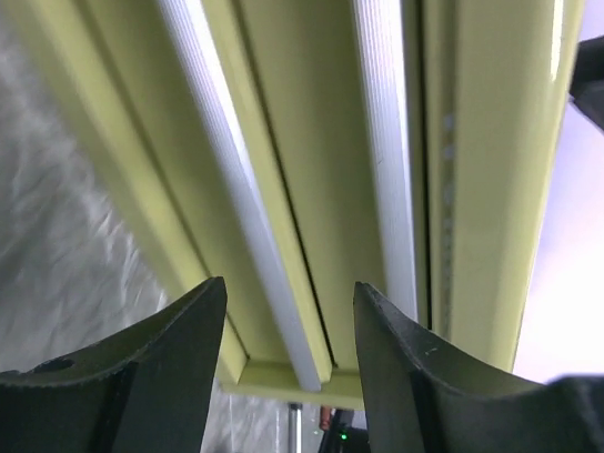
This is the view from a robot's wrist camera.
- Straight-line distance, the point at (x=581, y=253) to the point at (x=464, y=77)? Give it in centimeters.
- approximately 66.8 cm
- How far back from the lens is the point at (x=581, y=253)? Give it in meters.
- approximately 0.665 m
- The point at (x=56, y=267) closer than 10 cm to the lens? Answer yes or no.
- no
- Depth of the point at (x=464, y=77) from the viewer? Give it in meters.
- approximately 0.128 m
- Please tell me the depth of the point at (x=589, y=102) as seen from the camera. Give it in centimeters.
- approximately 29.7 cm
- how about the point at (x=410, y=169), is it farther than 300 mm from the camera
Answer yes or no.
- no
